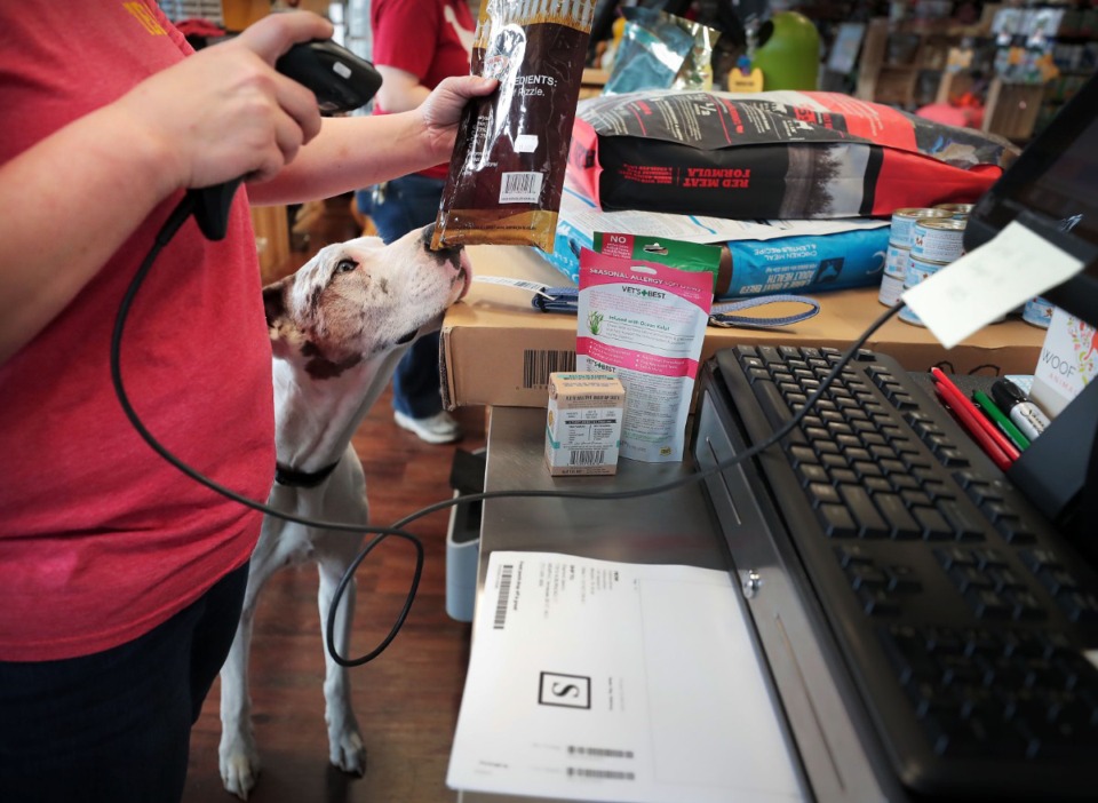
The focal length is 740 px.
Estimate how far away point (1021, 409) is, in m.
0.629
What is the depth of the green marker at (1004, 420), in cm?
63.6
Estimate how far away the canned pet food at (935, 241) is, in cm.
85.2
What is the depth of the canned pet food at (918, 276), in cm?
86.7
